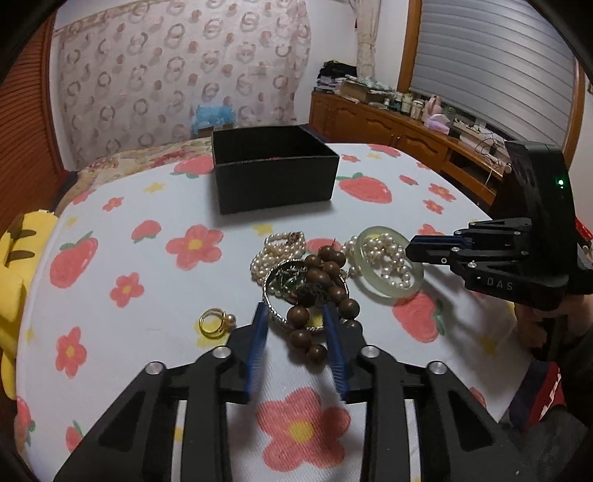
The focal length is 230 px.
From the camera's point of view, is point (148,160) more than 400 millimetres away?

Yes.

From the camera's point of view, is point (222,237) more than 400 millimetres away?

No.

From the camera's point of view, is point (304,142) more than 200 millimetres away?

Yes.

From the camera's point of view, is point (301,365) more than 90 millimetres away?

Yes.

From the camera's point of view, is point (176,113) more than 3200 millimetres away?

No.

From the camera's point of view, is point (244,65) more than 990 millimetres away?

Yes.

